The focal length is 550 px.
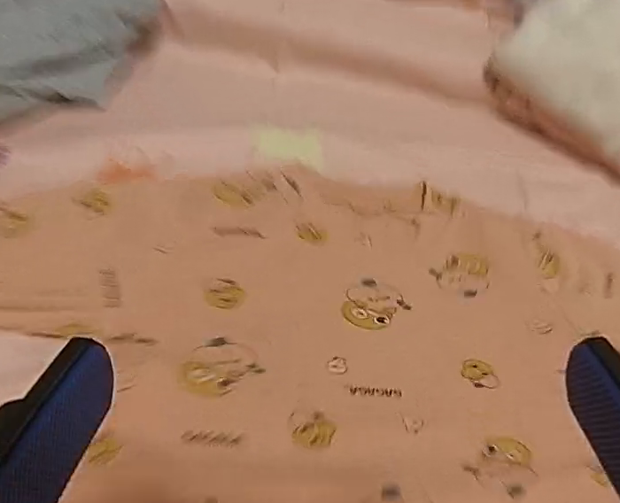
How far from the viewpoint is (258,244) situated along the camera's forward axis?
15.21 inches

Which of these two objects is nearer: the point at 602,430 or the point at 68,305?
the point at 602,430

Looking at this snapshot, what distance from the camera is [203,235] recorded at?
385 millimetres

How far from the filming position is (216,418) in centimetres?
29.0

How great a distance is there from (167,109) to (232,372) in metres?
0.274

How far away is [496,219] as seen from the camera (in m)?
0.439

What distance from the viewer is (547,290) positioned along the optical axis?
1.290 feet

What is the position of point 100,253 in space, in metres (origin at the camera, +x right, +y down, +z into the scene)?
(-0.145, 0.004, 0.357)

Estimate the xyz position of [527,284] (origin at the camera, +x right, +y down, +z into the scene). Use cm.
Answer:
(16.6, 2.8, 39.5)

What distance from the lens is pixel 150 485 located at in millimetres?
254

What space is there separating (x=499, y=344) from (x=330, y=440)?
13.9 centimetres

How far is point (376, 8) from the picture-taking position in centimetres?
55.2

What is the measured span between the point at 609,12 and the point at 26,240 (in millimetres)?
597

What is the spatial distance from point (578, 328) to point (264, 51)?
407 mm

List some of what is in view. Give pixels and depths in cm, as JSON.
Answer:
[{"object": "pink bedsheet", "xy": [362, 68], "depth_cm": 54.3}]

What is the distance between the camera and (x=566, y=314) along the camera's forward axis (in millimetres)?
378

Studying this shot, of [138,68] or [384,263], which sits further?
[138,68]

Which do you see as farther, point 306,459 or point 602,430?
point 306,459
